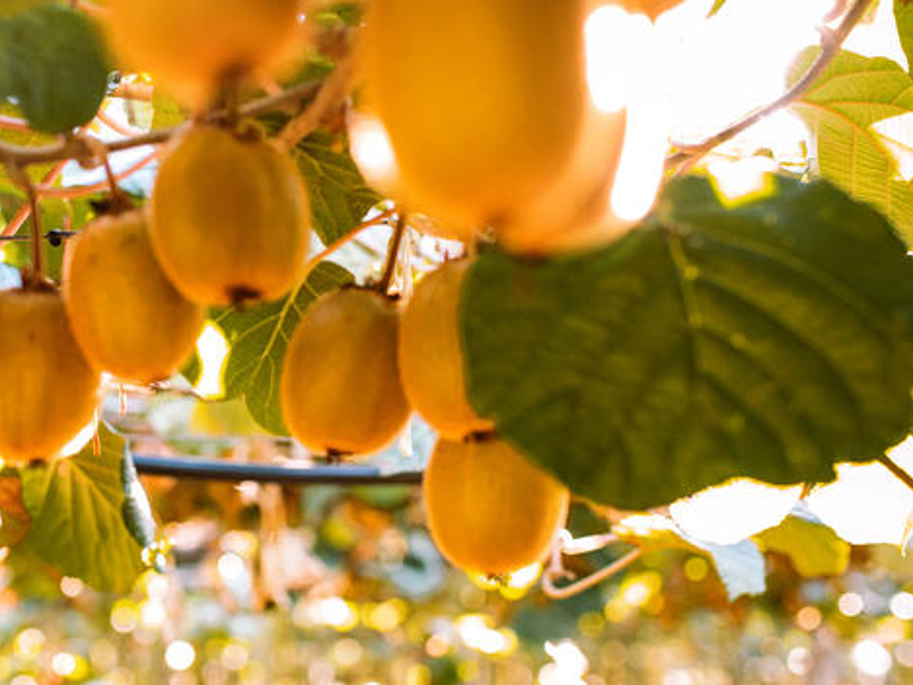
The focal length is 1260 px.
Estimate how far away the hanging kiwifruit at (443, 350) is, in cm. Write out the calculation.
Edge pixels: (438, 266), (461, 438)
Real size ~ 5.9 cm
Apparent size = sqrt((461 - 438)**2 + (438 - 266)**2) = 174 px
Depth = focal length * real size / apparent size = 1260 * 5.9 / 174 = 42.7 cm
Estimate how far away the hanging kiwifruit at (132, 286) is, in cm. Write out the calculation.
Edge pixels: (78, 231), (168, 379)
Real size ~ 6.0 cm
Apparent size = sqrt((168 - 78)**2 + (379 - 231)**2) = 173 px
Depth = focal length * real size / apparent size = 1260 * 6.0 / 173 = 43.7 cm
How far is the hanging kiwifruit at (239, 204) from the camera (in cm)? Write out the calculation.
Edge pixels: (228, 125), (228, 306)
Real size ~ 5.9 cm
Apparent size = 306 - 125 = 181 px
Depth = focal length * real size / apparent size = 1260 * 5.9 / 181 = 41.1 cm
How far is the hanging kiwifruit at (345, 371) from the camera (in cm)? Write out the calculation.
Edge pixels: (346, 285), (345, 457)
Real size ~ 6.2 cm
Apparent size = sqrt((346 - 345)**2 + (457 - 285)**2) = 172 px
Depth = focal length * real size / apparent size = 1260 * 6.2 / 172 = 45.4 cm
